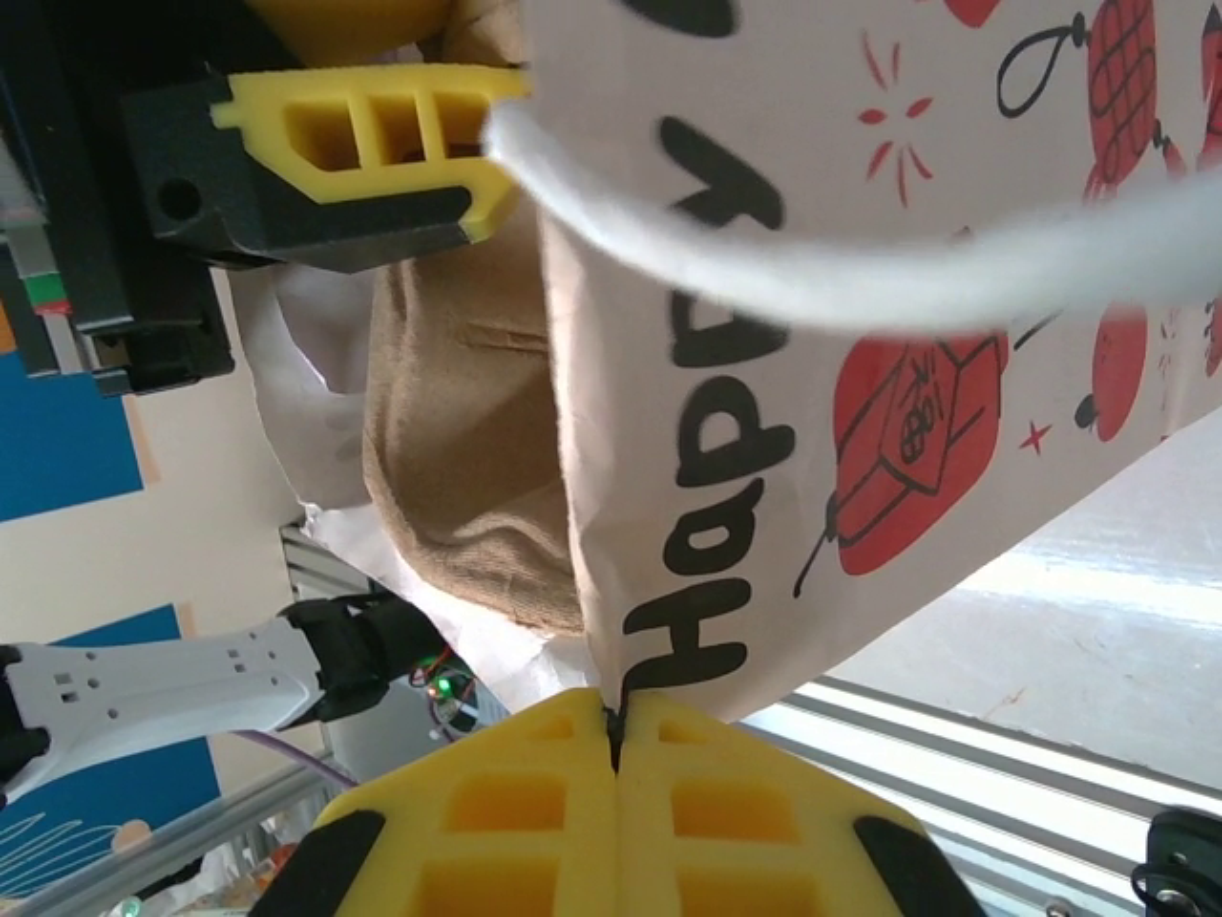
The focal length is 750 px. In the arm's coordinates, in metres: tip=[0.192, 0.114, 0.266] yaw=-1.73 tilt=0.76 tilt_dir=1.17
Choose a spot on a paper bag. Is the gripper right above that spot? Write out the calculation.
Paper bag: pixel (783, 488)
Spot straight below the gripper: (691, 677)
Gap right in the image: about 0.007 m
Gap up in the image: about 0.027 m
Image right, in the arm's axes = (cos(yaw), sin(yaw)) = (cos(-1.73), sin(-1.73)) = (-0.159, -0.987)
Image up, in the arm's axes = (-sin(yaw), cos(yaw)) = (0.987, -0.159)
Move = gap right * image right + gap up * image up = 0.007 * (-0.159, -0.987) + 0.027 * (0.987, -0.159) = (0.026, -0.011) m
New position = tip + move = (0.192, 0.114) + (0.026, -0.011) = (0.218, 0.103) m
Distance to move = sqrt(0.026^2 + (-0.011)^2) = 0.028 m
Lined up (within 0.02 m)? 0.028 >= 0.02, so no
